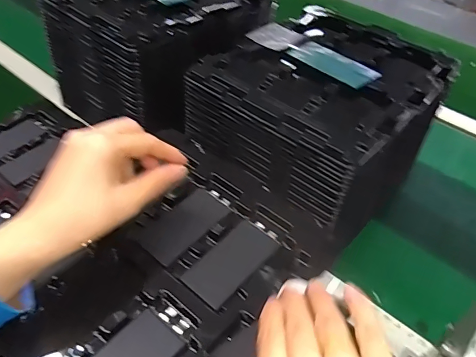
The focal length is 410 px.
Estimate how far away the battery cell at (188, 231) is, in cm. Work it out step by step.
Edge pixels: (149, 253), (214, 197)
Real size ≈ 7.8 cm
Size in pixels = sqrt((214 - 149)^2 + (253 - 197)^2) = 86 px
Distance = focal length * real size / size in pixels = 410 * 7.8 / 86 = 37.2 cm
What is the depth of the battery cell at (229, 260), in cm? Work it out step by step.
Edge pixels: (262, 230), (197, 295)
Real size ≈ 7.8 cm
Size in pixels = sqrt((262 - 197)^2 + (295 - 230)^2) = 92 px
Distance = focal length * real size / size in pixels = 410 * 7.8 / 92 = 34.8 cm
